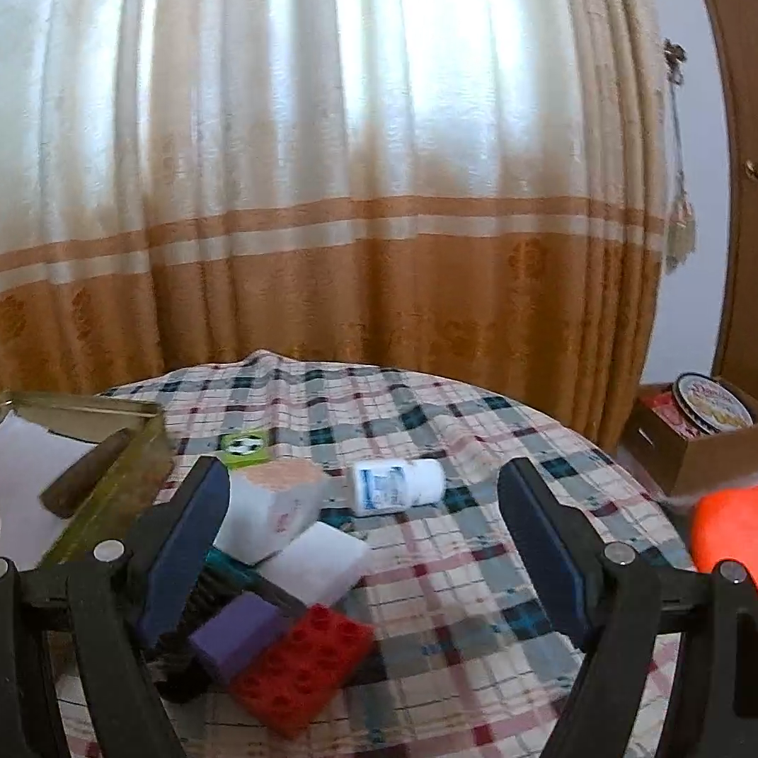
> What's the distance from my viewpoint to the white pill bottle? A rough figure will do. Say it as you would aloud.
ten inches
